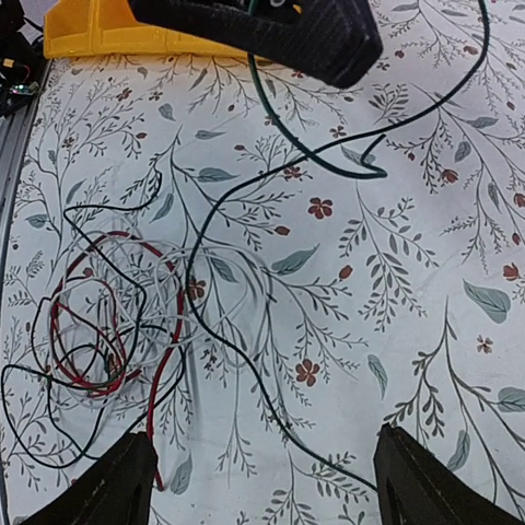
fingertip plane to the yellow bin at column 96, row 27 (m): 0.365
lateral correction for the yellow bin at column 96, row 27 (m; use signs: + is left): 0.185
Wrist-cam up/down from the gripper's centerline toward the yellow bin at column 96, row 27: up
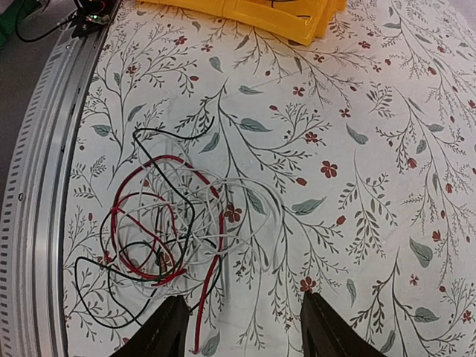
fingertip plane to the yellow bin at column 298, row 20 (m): 0.228
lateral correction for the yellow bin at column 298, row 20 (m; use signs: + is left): -0.066
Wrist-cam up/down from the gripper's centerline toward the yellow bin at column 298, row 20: up
